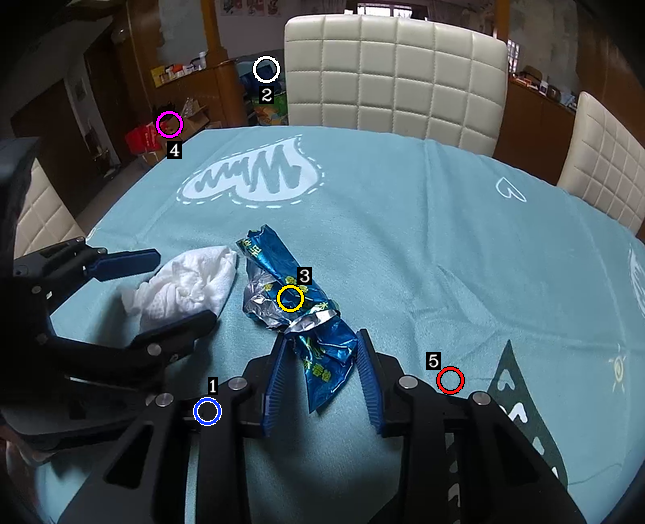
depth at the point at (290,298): 11.5 cm
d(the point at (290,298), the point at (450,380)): 9.4 cm
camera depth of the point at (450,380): 11.0 cm
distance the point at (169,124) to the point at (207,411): 232.1 cm
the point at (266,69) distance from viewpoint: 178.0 cm
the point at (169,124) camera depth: 151.1 cm
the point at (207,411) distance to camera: 6.1 cm
